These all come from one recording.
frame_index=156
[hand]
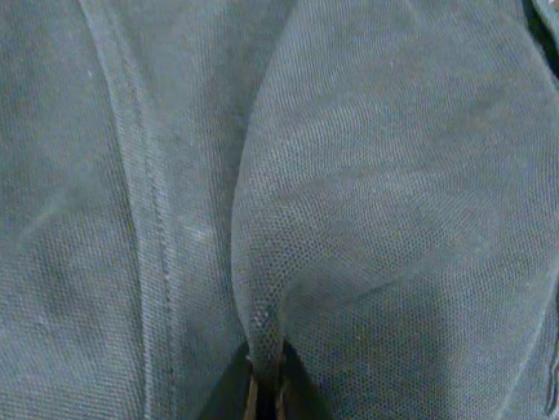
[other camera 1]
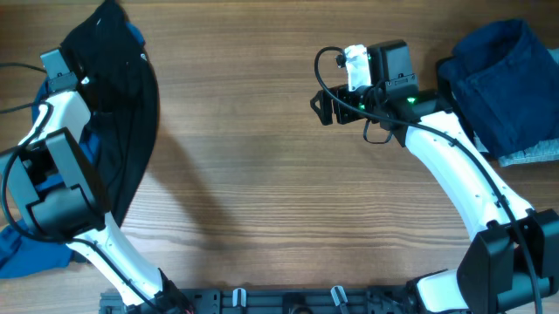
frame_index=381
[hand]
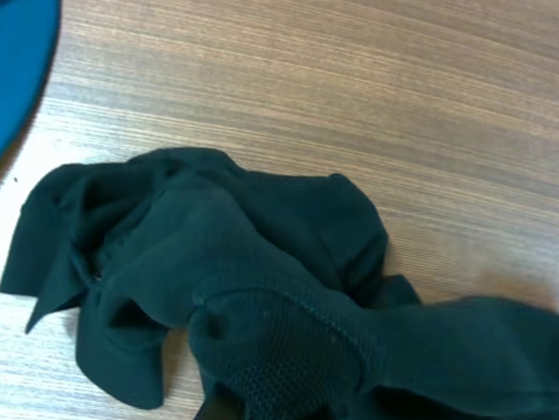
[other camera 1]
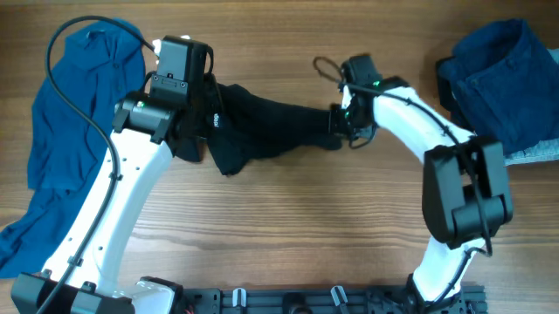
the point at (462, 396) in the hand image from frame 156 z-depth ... 4.4 inches
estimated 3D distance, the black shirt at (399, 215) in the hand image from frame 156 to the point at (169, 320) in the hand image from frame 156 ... 2.7 inches
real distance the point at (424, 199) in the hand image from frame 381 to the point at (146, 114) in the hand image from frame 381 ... 9.2 inches
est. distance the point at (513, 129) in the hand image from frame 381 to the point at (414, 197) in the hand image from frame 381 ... 4.6 inches
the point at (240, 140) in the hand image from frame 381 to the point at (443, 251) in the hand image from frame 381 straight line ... 7.3 inches
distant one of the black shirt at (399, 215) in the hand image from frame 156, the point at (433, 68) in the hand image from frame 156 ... the point at (433, 68) in the hand image from frame 156
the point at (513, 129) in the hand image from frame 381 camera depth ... 14.7 inches
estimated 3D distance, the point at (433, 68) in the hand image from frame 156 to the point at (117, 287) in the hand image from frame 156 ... 4.8 inches
